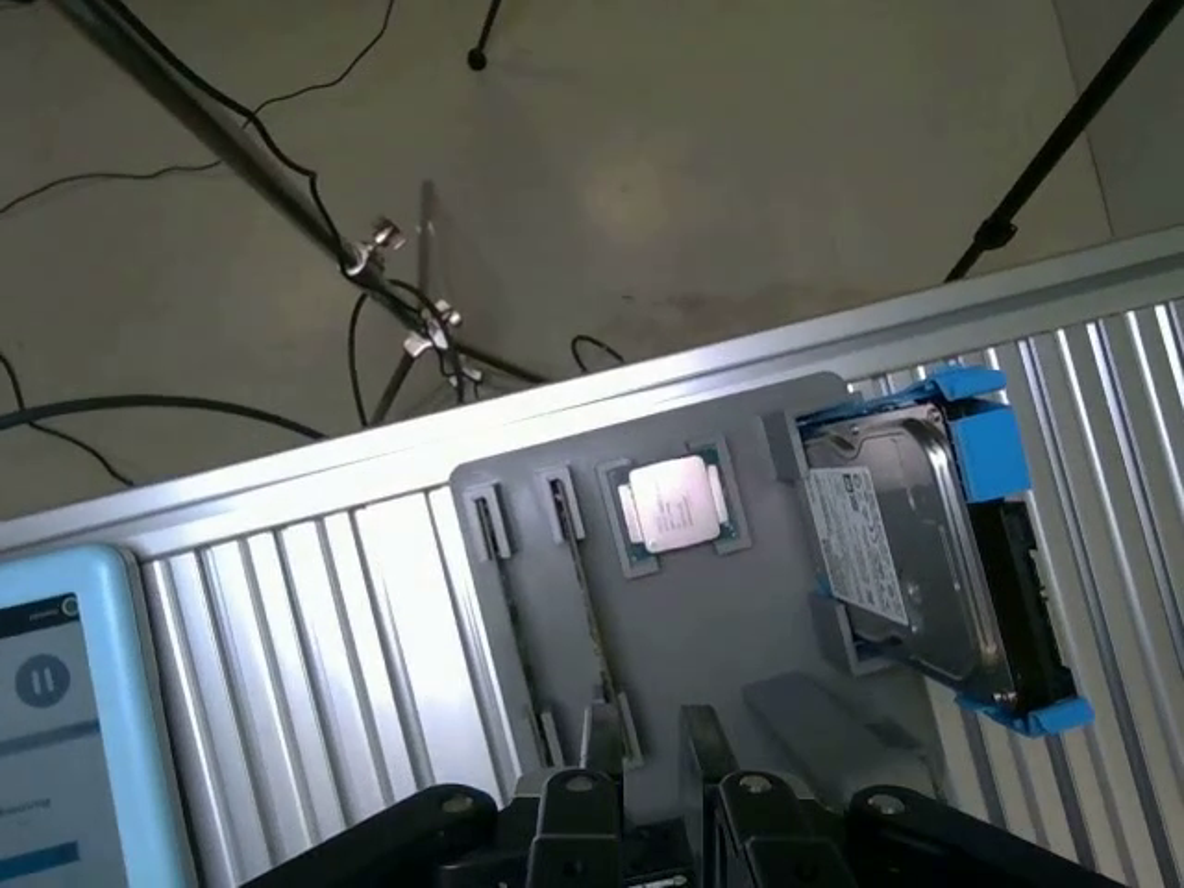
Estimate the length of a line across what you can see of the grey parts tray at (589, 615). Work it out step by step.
Real size ≈ 16.5 cm
Opposite edges: (494, 658), (814, 578)
Size in the image = √((814 - 494)² + (658 - 578)²) = 330 px
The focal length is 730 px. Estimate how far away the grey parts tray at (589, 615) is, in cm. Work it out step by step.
Distance = focal length · real size / size in the image = 730 · 16.5 / 330 = 36.5 cm
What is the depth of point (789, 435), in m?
0.334
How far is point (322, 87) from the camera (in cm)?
124.3
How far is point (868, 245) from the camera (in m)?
1.261
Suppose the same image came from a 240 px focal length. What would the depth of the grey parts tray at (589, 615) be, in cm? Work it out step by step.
Distance = focal length · real size / size in the image = 240 · 16.5 / 330 = 12.0 cm
